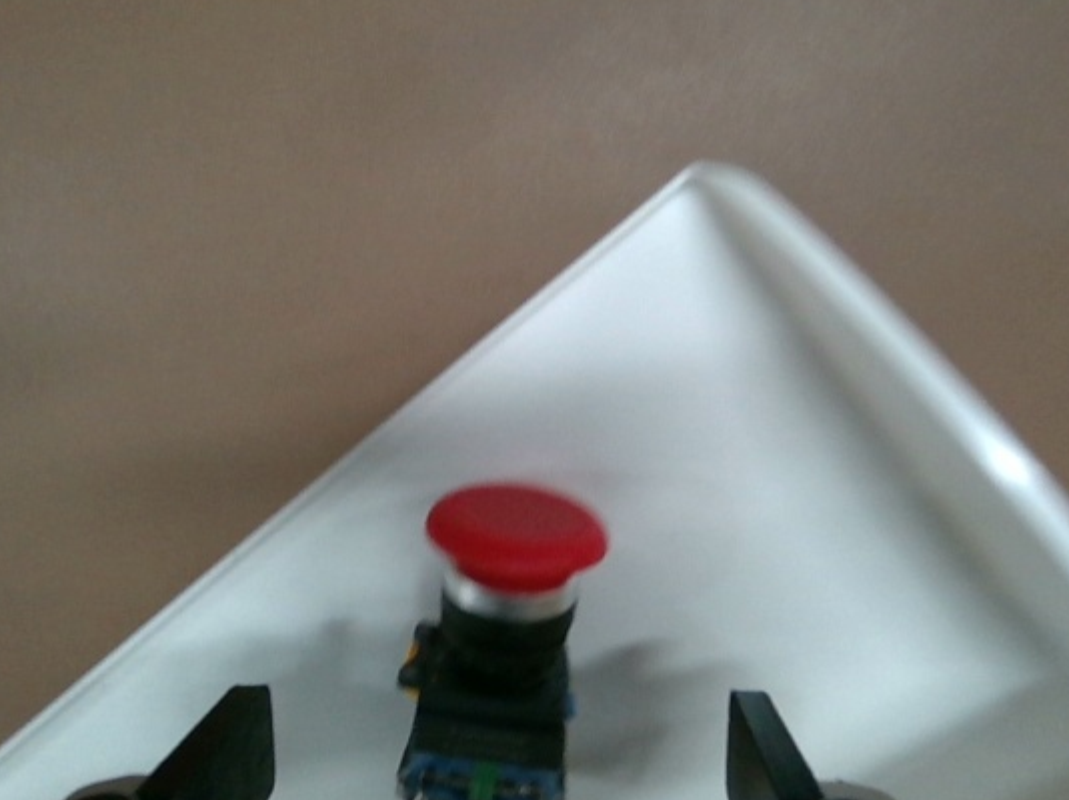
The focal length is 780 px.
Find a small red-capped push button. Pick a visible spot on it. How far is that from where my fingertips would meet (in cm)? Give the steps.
Where the fingertips would meet: at (508, 710), depth: about 16.4 cm
Small red-capped push button: at (521, 541), depth: about 18.2 cm
Forward = object depth - fingertip depth = 18.2 - 16.4 = 1.8 cm
Right of the fingertips: about 0.2 cm
Down from the fingertips: about -3.4 cm
Total distance = sqrt(forward^2 + right^2 + down^2) = sqrt(1.8^2 + 0.2^2 + (-3.4)^2) = 3.9 cm
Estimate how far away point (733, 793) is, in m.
0.14
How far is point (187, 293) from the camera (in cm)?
31.9
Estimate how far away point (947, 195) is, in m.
0.31
